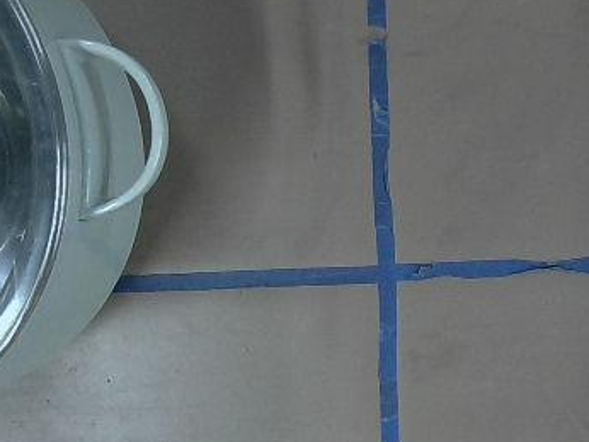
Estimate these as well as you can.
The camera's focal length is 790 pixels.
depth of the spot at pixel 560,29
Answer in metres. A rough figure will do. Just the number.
0.43
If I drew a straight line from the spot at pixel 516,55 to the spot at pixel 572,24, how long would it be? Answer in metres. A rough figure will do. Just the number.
0.03
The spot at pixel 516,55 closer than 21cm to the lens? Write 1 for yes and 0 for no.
0
